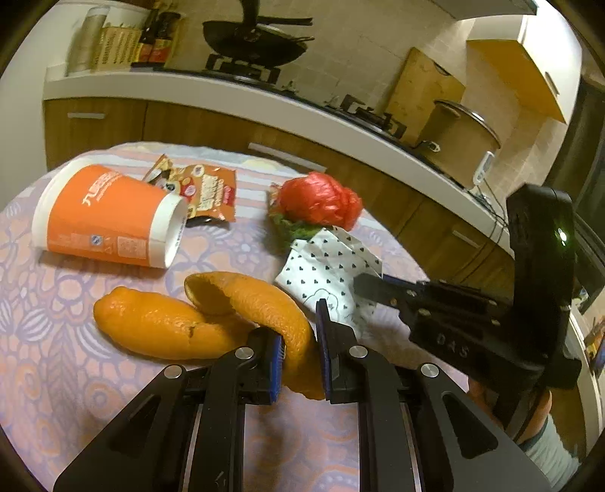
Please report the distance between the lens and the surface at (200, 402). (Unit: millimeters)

about 62mm

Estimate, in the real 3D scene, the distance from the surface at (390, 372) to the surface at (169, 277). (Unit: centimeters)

about 15.2cm

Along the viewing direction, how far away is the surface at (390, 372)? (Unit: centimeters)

about 6.5cm

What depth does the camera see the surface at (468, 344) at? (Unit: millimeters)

about 80mm

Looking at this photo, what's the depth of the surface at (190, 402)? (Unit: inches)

about 2.4in

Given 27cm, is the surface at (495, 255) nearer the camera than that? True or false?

false

